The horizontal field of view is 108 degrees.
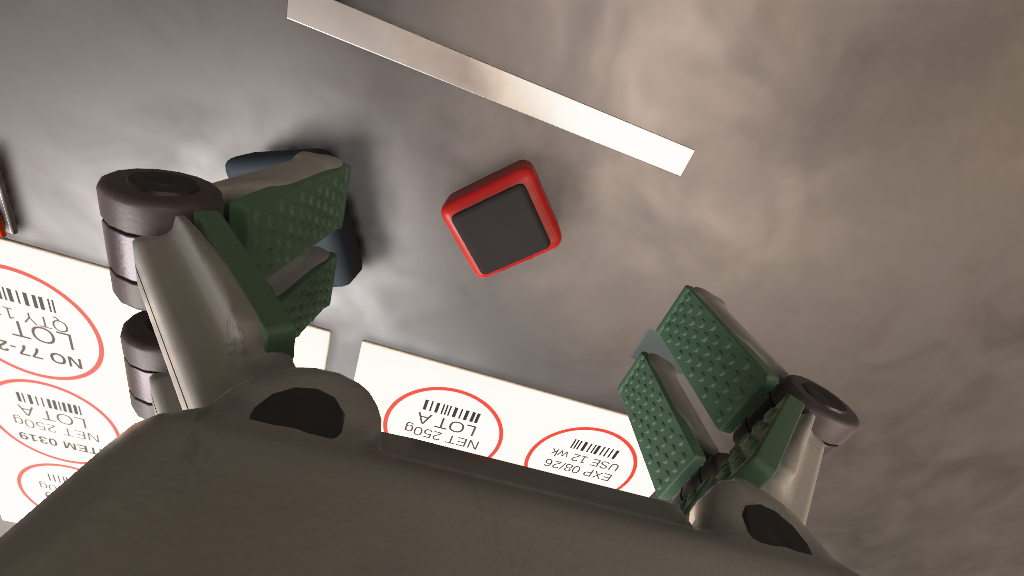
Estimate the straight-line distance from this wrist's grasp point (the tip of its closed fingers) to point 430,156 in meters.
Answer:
0.103

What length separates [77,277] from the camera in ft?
0.736

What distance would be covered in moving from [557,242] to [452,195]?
0.058 meters

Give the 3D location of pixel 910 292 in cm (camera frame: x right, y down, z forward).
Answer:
(24.4, 0.3, 22.8)

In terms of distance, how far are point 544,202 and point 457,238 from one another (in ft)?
0.150

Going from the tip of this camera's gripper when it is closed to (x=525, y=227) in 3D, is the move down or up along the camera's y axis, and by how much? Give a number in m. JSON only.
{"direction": "up", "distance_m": 0.030}

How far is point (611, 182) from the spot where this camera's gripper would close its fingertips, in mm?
106

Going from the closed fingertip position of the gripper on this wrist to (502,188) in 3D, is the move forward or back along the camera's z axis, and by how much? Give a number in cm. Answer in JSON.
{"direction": "forward", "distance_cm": 4.2}

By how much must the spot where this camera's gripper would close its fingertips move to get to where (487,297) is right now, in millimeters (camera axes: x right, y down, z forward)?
(-13, 4, 103)

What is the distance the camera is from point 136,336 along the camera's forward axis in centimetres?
7.1

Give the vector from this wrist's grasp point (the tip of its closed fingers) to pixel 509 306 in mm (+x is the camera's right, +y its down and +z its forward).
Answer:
(1, 10, 106)

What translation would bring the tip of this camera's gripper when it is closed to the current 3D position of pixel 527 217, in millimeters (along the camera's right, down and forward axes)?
(10, -34, 41)

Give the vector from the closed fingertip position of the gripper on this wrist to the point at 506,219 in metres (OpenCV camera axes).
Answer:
(0.000, -0.033, 0.042)

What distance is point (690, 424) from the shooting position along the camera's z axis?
111 mm

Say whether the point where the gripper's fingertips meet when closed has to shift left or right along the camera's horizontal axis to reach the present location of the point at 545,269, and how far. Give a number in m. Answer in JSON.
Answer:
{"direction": "right", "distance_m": 0.023}

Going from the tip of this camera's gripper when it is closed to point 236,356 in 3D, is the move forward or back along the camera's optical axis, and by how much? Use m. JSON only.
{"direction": "back", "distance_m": 0.084}

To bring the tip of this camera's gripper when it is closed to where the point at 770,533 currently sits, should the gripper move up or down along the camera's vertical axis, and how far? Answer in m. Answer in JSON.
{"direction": "down", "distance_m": 0.028}

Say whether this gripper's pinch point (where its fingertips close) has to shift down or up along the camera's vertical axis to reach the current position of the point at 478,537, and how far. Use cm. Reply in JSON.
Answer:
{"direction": "down", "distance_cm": 1.9}

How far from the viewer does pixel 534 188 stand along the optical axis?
0.171 metres

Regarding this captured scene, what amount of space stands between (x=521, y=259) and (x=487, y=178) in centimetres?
4.4
